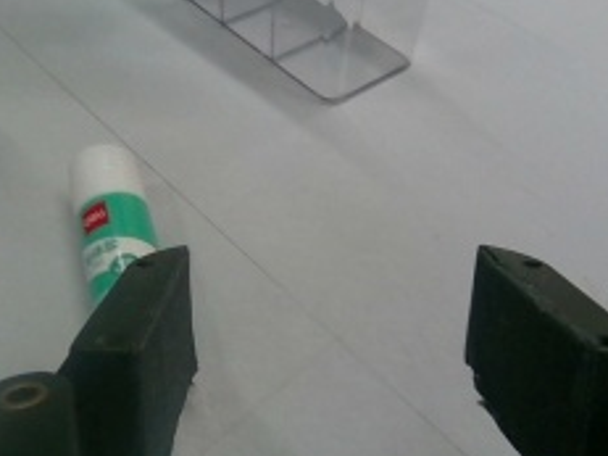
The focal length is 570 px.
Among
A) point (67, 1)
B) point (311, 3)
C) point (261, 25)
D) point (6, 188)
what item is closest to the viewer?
point (6, 188)

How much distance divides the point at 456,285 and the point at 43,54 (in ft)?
0.737

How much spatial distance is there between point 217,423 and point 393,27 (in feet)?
0.615

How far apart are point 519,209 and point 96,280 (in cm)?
16.4

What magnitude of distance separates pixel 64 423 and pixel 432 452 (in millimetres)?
134

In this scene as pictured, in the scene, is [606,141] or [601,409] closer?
[601,409]

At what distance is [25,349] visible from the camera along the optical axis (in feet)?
0.590

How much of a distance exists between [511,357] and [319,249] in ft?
0.430

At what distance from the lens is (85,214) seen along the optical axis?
0.188 metres

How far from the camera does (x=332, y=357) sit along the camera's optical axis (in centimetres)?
18.6

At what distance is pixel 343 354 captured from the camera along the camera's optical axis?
0.614ft

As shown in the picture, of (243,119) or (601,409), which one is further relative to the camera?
(243,119)

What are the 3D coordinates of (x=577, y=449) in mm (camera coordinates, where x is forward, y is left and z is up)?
(72, -35, -28)

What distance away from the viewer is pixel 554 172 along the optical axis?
0.820 ft

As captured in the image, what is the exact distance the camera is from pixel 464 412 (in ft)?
0.582

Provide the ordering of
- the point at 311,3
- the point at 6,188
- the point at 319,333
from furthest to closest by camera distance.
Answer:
the point at 311,3 > the point at 6,188 > the point at 319,333

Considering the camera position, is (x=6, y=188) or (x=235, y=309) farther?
(x=6, y=188)

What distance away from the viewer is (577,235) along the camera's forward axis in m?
0.228

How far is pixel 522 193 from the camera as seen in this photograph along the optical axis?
0.789ft

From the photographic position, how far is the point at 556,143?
0.262 meters

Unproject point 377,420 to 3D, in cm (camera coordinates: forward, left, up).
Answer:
(17.4, -2.3, -5.9)

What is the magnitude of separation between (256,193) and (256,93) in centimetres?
6.4

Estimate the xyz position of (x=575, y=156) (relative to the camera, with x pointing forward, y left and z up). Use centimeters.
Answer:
(25.8, -11.9, 3.1)
